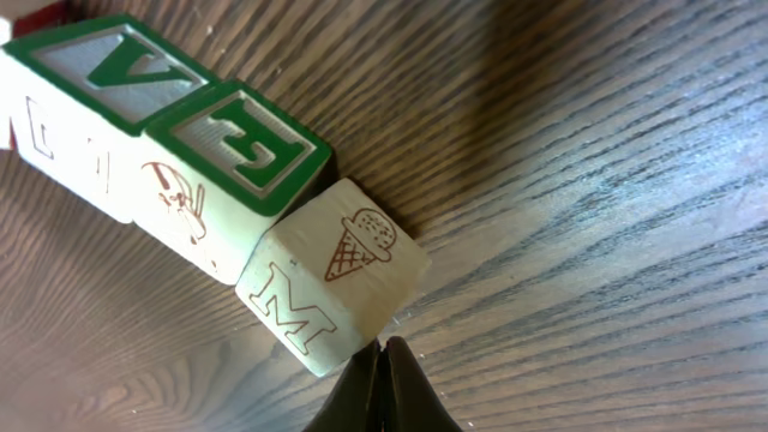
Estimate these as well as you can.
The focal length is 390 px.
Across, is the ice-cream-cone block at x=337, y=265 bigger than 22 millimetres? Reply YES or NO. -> YES
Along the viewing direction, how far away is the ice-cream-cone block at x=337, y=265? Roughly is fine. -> 0.08 metres
